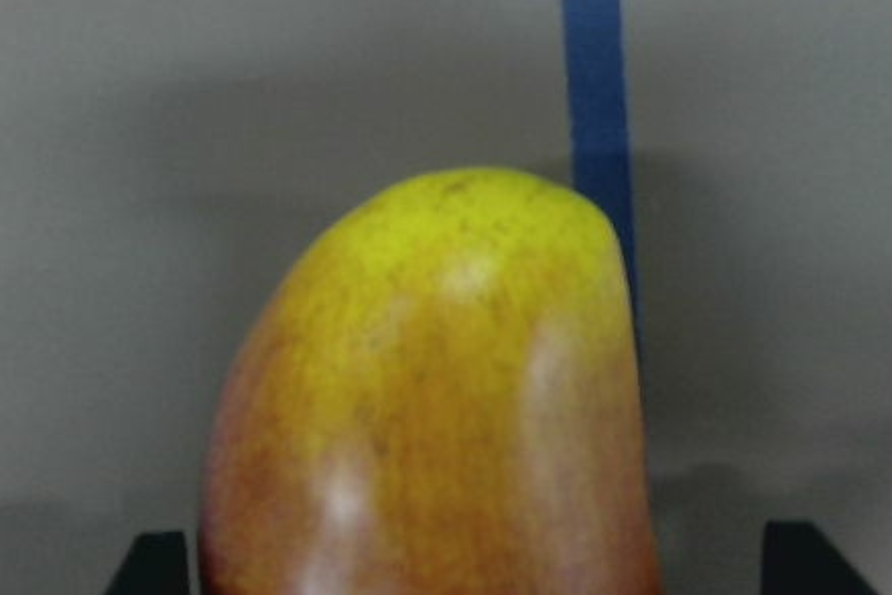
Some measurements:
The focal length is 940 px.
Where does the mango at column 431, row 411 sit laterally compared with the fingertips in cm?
Left by 0.8 centimeters
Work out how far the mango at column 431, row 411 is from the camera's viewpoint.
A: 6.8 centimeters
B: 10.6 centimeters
B
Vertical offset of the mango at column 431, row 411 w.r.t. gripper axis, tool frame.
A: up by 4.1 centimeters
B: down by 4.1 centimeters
A
